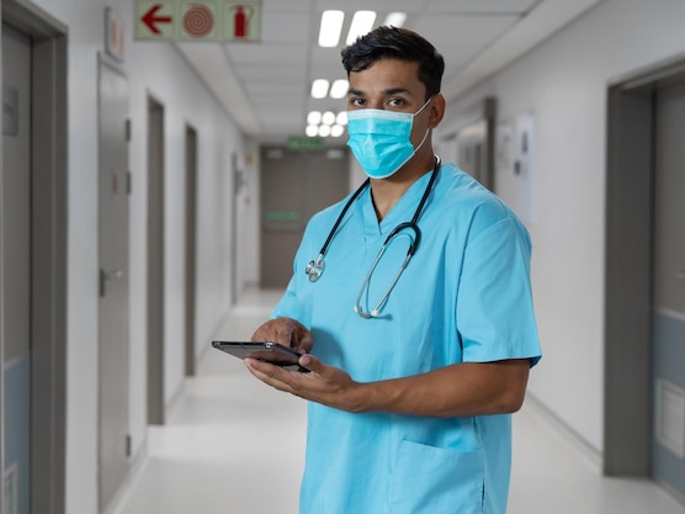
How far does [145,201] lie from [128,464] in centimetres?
142

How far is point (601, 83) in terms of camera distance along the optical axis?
15.7ft

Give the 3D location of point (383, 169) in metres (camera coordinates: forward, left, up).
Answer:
(1.58, -0.07, 0.15)

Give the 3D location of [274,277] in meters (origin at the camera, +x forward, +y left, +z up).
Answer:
(16.35, 1.21, -0.37)

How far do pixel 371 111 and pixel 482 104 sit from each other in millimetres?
6025

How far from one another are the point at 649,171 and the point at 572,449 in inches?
66.0

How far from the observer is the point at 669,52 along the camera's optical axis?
390 cm

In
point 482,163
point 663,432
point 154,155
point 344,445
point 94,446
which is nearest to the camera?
point 344,445

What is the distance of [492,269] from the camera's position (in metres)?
1.38

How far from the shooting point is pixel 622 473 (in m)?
4.73

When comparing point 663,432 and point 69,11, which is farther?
point 663,432

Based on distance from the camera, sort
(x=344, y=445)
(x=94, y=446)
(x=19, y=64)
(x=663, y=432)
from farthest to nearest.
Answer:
1. (x=663, y=432)
2. (x=94, y=446)
3. (x=19, y=64)
4. (x=344, y=445)

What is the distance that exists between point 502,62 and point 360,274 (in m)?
5.62

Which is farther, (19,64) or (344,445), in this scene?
(19,64)

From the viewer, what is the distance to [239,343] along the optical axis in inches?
51.5

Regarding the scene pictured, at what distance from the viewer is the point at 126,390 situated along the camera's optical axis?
14.8 feet

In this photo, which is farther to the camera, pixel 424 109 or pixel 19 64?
pixel 19 64

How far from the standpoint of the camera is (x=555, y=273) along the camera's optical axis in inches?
228

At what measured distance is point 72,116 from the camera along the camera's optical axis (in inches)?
132

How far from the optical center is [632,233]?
4.64 metres

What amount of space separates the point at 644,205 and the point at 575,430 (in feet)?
4.73

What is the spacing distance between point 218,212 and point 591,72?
5.62 meters

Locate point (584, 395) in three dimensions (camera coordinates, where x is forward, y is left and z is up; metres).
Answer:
(5.16, -1.36, -0.78)
